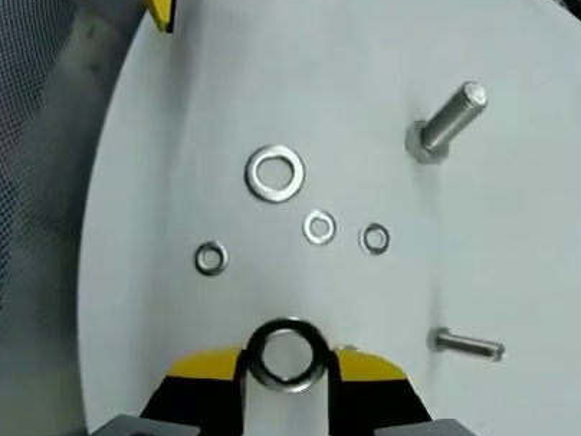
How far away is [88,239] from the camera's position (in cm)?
16.3

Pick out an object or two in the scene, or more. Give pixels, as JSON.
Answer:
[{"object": "large steel ring washer", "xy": [288, 356]}]

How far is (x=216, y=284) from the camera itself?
6.47 inches

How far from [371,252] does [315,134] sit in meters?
0.082

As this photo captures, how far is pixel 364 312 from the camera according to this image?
0.167 m

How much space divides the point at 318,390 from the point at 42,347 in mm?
183

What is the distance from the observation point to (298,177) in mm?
182

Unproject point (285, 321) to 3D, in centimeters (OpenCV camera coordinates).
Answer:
(-0.2, 4.5, 12.8)

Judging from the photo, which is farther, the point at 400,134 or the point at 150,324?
the point at 400,134

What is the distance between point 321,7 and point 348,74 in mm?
83

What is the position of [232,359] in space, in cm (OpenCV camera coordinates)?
(-2.0, 4.9, 9.6)

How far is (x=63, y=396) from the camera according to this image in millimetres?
139

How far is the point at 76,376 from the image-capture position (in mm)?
156

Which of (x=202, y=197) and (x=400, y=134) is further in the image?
(x=400, y=134)

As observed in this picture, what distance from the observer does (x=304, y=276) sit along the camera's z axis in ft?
0.555

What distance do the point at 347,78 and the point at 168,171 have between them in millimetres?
141

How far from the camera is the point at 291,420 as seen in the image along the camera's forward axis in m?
0.149
